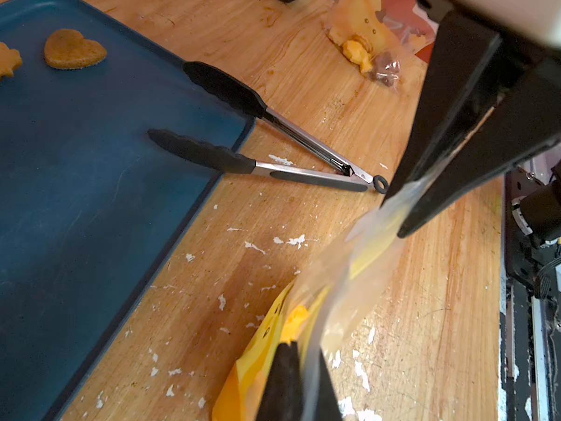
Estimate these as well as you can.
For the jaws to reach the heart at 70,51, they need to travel 0.23 m left, 0.06 m up and 0.27 m forward.
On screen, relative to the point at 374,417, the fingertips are higher.
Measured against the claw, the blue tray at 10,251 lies left.
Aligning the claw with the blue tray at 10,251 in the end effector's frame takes 0.21 m left and 0.05 m down.
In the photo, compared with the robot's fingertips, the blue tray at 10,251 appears higher.
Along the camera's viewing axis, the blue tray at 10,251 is 0.22 m out.
